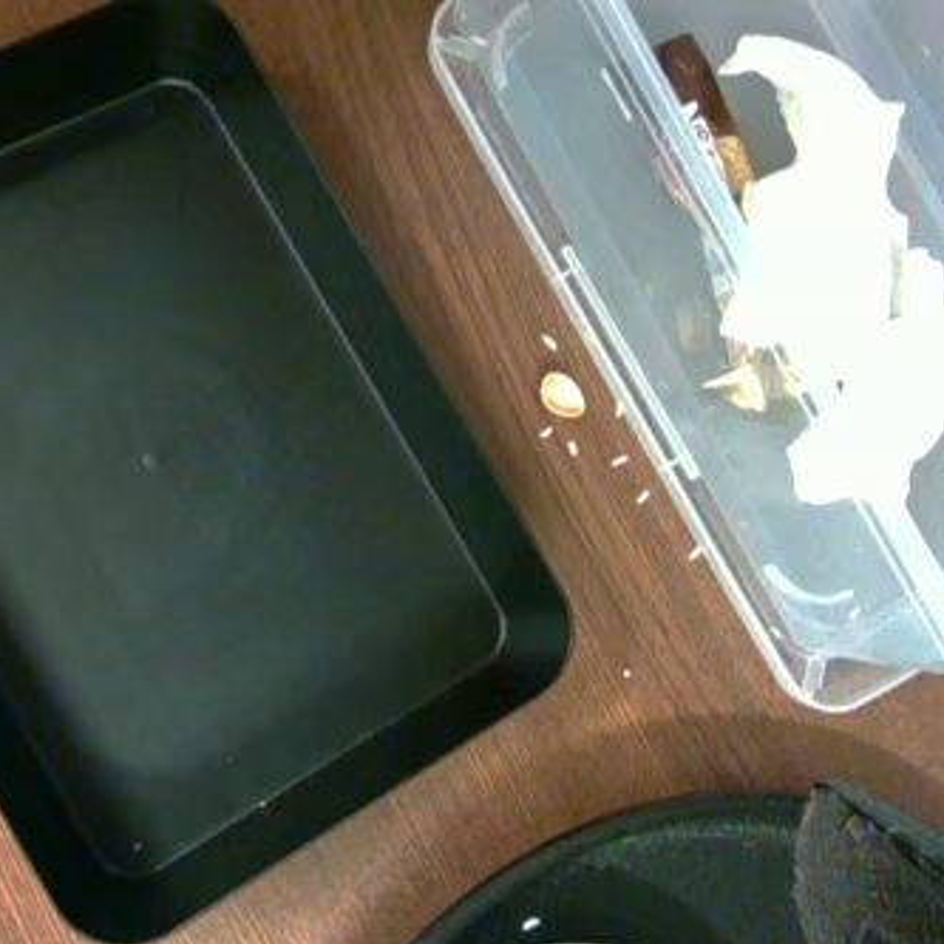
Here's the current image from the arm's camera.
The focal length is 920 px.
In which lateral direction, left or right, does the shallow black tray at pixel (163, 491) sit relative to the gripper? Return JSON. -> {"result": "left"}
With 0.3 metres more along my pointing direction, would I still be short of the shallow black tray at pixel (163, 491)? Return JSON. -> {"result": false}
